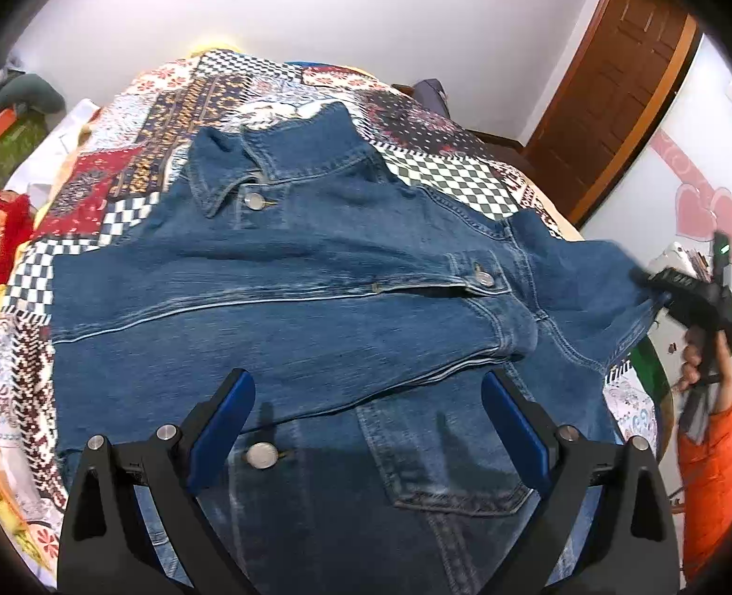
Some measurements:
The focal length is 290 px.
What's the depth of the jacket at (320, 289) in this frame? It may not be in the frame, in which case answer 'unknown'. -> 217 millimeters
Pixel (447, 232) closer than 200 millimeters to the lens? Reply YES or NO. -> NO
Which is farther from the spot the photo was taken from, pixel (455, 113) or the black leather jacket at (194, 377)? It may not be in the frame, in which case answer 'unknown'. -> unknown
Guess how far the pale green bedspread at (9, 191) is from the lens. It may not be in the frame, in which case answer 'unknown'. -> unknown
